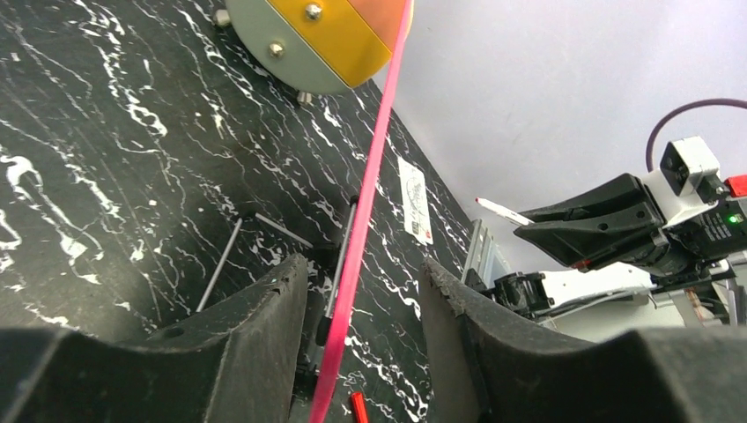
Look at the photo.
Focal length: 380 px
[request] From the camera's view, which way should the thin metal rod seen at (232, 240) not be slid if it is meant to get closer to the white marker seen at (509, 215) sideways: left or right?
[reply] Left
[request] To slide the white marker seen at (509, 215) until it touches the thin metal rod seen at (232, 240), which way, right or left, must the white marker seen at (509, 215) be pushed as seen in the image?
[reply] Left
